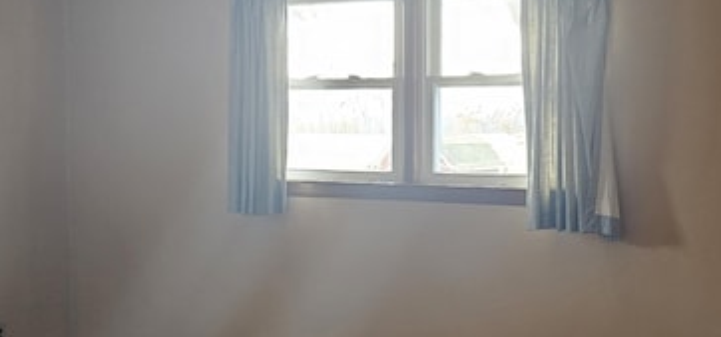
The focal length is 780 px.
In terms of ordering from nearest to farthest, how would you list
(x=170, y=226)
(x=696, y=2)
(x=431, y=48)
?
(x=696, y=2), (x=431, y=48), (x=170, y=226)

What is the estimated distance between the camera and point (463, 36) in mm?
3282

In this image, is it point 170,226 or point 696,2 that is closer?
point 696,2

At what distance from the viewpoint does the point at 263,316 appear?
3.73 metres

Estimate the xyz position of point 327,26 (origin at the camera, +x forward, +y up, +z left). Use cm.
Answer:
(360, 65, 14)

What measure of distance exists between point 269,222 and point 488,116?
115 cm

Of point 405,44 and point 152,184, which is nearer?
point 405,44

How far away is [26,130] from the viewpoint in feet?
13.3

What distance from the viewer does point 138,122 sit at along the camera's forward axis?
4.01 meters

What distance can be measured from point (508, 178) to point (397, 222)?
54 centimetres

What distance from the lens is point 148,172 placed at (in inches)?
157

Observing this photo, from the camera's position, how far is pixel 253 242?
373 cm

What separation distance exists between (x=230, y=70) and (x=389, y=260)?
1154 millimetres

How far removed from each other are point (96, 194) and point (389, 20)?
1792 millimetres

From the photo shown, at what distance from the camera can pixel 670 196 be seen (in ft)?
9.36

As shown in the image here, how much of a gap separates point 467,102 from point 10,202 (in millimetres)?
2281

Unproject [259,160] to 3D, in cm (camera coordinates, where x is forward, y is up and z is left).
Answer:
(360, 4, 45)

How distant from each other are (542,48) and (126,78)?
214 cm

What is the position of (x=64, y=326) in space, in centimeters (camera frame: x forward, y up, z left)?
(425, -81, 151)

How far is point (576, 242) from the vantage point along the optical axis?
3.03m

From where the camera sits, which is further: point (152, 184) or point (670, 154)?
point (152, 184)

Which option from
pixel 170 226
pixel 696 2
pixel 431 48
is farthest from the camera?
pixel 170 226

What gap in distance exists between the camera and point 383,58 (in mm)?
3460
